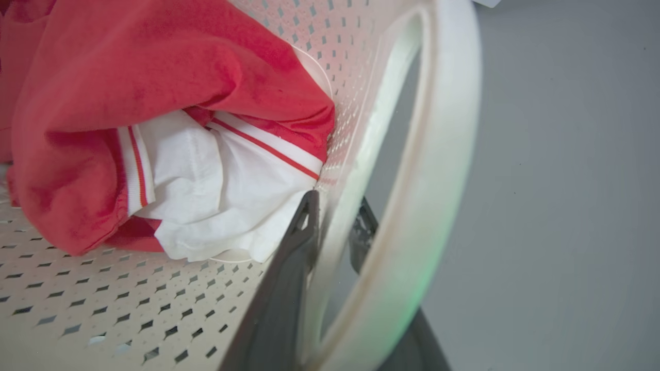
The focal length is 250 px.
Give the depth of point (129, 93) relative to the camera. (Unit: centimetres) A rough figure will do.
14 cm
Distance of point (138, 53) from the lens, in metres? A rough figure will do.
0.15 m
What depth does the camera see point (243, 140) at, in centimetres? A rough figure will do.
22 cm
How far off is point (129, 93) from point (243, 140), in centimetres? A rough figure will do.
9 cm
